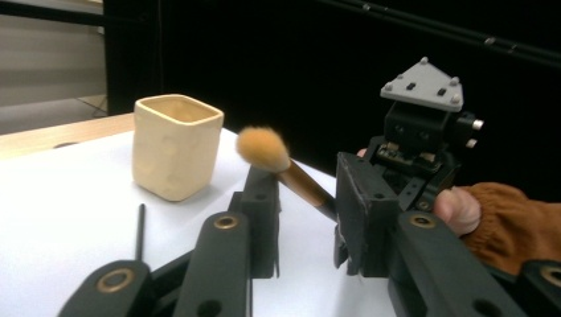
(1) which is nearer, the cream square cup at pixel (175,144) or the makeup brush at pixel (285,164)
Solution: The makeup brush.
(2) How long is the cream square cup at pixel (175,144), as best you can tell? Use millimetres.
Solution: 137 mm.
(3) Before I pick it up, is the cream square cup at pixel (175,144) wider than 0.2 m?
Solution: No.
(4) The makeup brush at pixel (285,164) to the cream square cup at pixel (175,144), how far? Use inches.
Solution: 9.9 in.
